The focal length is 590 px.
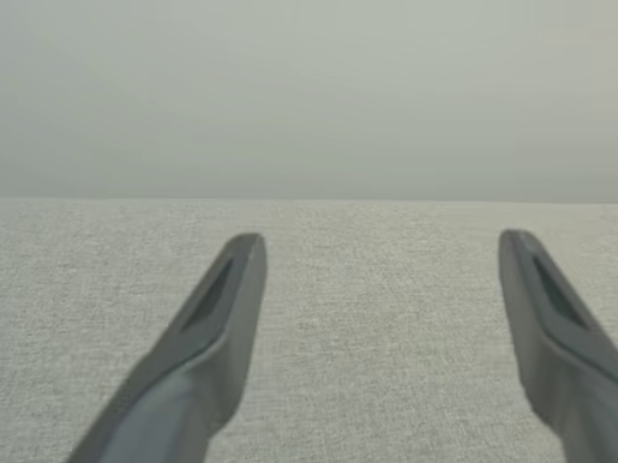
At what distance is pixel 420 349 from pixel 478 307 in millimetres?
51

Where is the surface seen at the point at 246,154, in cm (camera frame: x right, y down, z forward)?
(-6.1, -7.8, 58.8)

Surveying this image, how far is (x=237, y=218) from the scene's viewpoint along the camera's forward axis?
1.189 feet

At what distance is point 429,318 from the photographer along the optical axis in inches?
11.43

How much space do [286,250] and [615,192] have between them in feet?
1.59

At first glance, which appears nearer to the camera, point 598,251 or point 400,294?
point 400,294

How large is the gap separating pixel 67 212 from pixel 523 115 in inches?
17.46

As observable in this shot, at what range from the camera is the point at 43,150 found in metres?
0.57

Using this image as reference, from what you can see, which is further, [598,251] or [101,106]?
[101,106]

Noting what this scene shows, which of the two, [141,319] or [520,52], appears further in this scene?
[520,52]

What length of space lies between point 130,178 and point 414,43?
1.003ft

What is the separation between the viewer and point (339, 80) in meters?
0.55

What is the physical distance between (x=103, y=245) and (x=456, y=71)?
0.38 meters

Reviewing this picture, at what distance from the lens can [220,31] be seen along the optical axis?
520 millimetres

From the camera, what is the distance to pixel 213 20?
51.5cm

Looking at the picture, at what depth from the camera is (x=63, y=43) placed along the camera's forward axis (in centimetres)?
51.8

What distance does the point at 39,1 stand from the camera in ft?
1.63

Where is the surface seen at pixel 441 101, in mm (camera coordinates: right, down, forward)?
(131, -130, 570)

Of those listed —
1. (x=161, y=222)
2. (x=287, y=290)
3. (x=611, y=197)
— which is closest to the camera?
(x=287, y=290)

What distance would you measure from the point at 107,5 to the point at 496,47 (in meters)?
0.35

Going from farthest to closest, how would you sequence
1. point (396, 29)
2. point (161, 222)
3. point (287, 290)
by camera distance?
point (396, 29), point (161, 222), point (287, 290)

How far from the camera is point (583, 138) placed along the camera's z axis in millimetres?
606

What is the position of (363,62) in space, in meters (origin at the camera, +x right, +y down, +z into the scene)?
(0.051, -0.159, 0.544)
